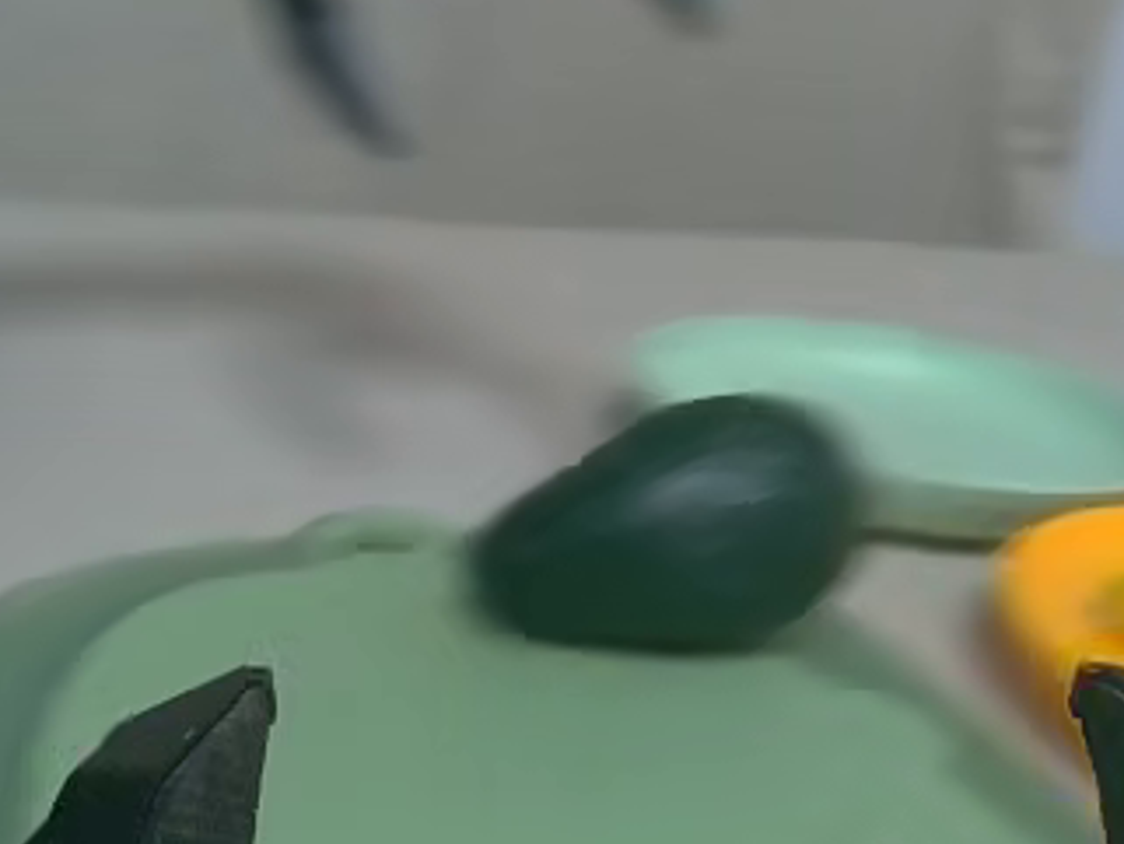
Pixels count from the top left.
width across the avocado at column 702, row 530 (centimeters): 5.5
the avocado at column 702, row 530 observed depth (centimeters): 29.2
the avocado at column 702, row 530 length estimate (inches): 3.1
